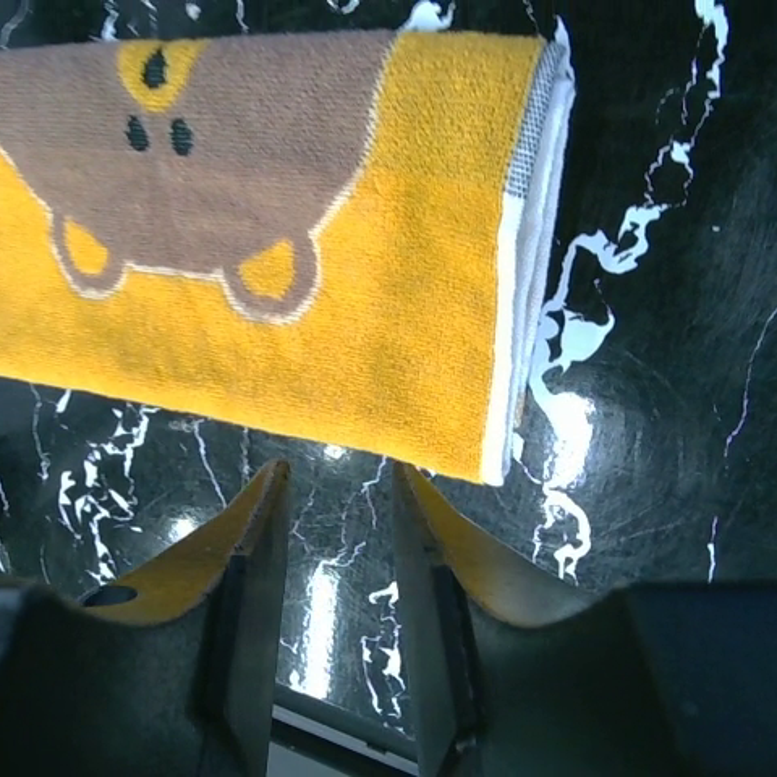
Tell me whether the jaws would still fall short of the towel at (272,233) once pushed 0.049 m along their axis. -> yes
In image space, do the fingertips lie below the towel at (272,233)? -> yes
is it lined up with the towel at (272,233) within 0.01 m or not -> no
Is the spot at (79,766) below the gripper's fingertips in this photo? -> yes
